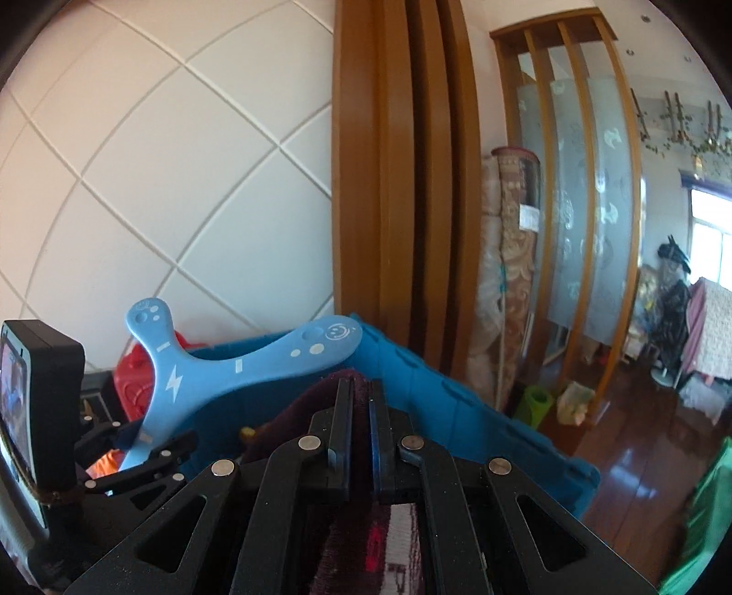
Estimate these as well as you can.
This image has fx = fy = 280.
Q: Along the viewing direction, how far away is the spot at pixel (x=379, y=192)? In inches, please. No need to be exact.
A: Its depth is about 27 in.
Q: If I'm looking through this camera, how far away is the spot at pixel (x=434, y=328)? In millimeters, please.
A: It's 859 mm away.
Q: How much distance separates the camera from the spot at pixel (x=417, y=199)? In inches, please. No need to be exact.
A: The spot at pixel (x=417, y=199) sits about 29 in away.
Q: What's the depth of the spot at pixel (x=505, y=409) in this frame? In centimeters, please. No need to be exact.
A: 114 cm from the camera.
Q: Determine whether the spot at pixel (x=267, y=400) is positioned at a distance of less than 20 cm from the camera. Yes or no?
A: No
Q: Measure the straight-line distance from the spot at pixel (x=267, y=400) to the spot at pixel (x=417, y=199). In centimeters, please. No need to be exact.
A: approx 64 cm
